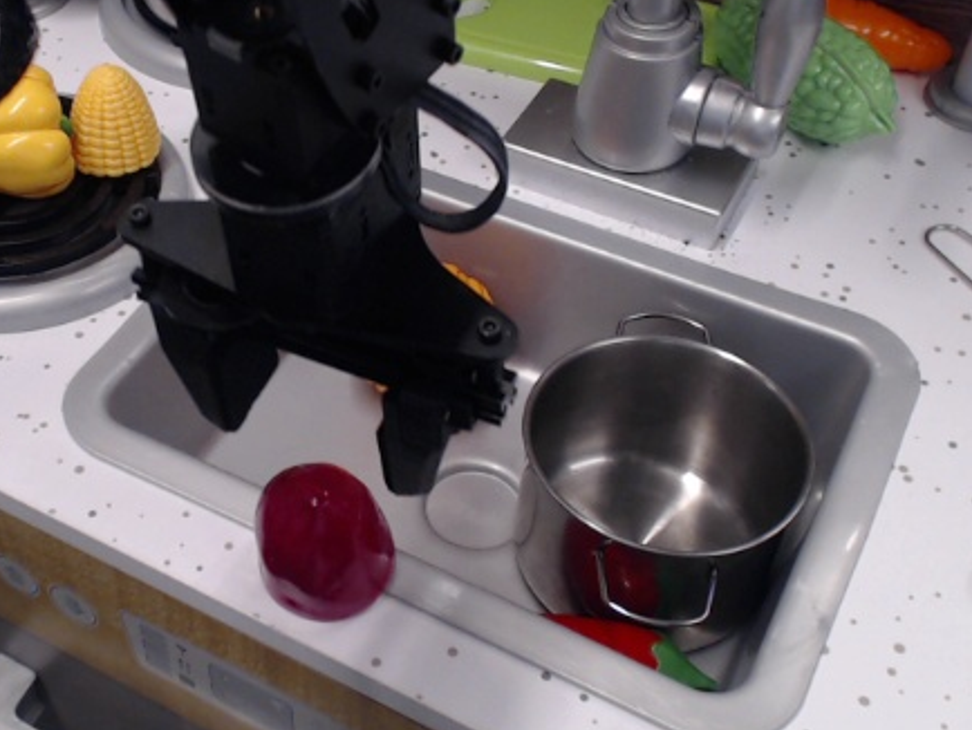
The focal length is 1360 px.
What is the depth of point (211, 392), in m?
0.36
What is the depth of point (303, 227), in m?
0.28
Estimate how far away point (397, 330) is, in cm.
30.5
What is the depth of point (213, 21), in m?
0.25
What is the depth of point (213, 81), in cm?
26.2
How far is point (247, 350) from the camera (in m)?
0.36
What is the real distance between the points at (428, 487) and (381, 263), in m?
0.06
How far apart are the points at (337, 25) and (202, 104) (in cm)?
4.4
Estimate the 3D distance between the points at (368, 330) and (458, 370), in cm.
2.4
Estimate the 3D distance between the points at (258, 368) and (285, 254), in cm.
8.7
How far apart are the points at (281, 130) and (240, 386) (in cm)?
12.4
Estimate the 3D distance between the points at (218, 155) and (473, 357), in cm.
7.2
